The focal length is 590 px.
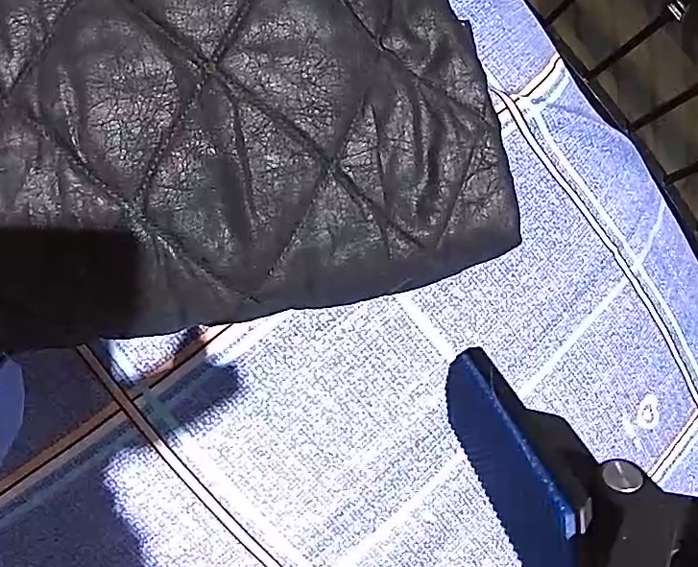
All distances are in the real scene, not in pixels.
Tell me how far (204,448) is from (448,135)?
207 mm

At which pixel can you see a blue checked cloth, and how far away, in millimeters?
(378, 531), 334 millimeters

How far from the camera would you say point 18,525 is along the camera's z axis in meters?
0.27

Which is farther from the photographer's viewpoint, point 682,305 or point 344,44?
point 682,305

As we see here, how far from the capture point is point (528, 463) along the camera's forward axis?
8.3 cm

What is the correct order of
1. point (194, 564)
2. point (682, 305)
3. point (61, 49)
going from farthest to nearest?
point (682, 305)
point (194, 564)
point (61, 49)

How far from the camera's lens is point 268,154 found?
0.790 feet

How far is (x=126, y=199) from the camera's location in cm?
22.4

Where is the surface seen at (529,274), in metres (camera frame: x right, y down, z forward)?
(0.121, -0.003, 0.382)

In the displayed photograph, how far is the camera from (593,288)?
39.9cm

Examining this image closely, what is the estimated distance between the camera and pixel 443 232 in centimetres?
27.5

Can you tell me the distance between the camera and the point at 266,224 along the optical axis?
250 millimetres

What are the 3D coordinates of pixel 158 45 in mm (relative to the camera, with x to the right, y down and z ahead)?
(-76, -98, 219)

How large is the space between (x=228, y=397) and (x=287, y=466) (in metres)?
0.05

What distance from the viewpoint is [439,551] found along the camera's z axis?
345 millimetres

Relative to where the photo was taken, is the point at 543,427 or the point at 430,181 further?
the point at 430,181

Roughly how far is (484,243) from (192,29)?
17.1 centimetres
